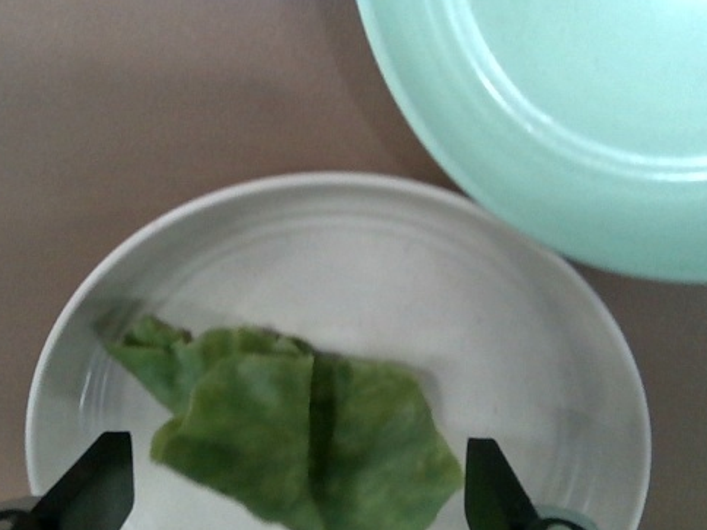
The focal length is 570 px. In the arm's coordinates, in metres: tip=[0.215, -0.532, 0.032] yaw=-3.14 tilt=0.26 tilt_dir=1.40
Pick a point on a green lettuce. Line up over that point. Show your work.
Green lettuce: pixel (323, 441)
Spot straight below the gripper: (300, 464)
Offset right in the image ≈ 0.006 m
Offset up in the image ≈ 0.001 m
Image right, in the arm's axes = (cos(yaw), sin(yaw)) = (cos(-3.14), sin(-3.14)) = (-1.000, -0.002)
Image up, in the arm's axes = (-sin(yaw), cos(yaw)) = (0.002, -1.000)
Move = offset right × image right + offset up × image up = 0.006 × (-1.000, -0.002) + 0.001 × (0.002, -1.000) = (-0.006, -0.001) m
Target = tip + move = (0.215, -0.532) + (-0.006, -0.001) = (0.209, -0.533) m
Distance to move = √((-0.006)² + (-0.001)²) = 0.006 m
Lined up already (within 0.02 m)? 0.006 < 0.02, so yes
